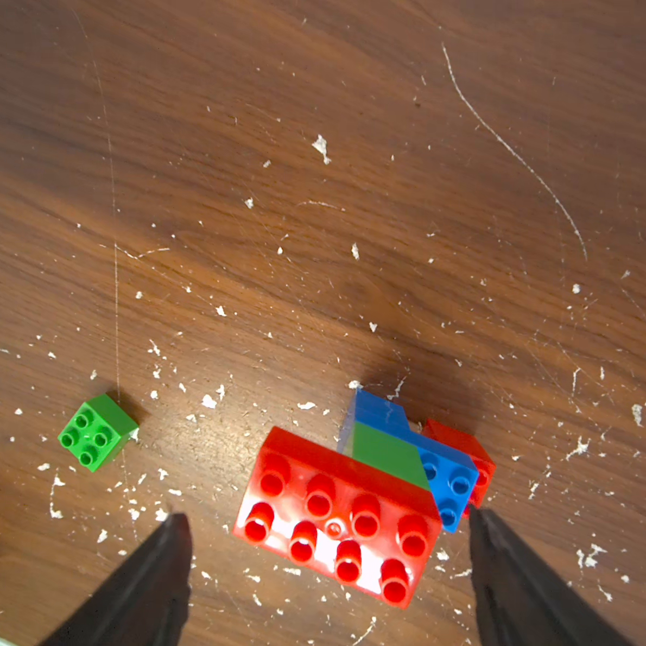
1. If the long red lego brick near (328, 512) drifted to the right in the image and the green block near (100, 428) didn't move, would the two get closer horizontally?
No
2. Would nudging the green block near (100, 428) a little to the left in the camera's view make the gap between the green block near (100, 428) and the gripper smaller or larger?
Larger
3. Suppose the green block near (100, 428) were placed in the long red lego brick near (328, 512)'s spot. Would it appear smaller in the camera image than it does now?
No
